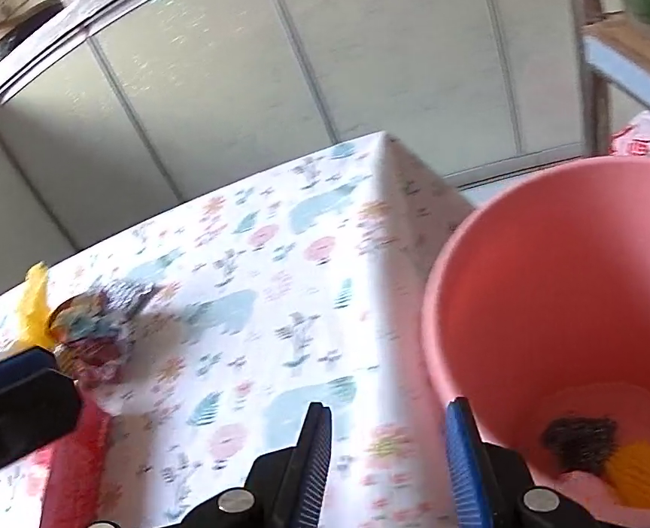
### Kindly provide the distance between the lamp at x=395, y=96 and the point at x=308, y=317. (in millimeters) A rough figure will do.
Lamp not found.

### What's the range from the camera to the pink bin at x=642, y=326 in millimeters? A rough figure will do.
298

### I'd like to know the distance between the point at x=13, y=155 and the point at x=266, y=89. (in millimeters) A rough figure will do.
703

